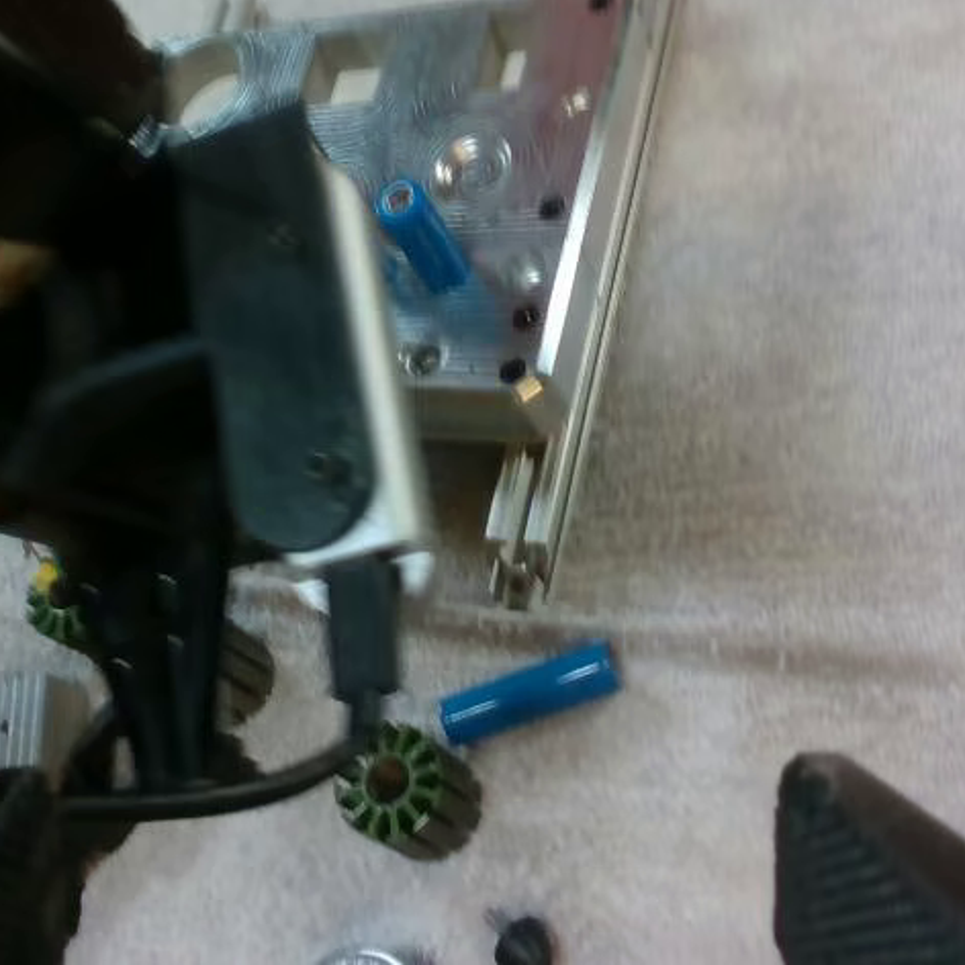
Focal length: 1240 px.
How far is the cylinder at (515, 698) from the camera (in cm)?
44.3
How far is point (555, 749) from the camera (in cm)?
44.5
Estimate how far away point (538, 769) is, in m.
0.444
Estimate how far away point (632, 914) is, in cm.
41.1
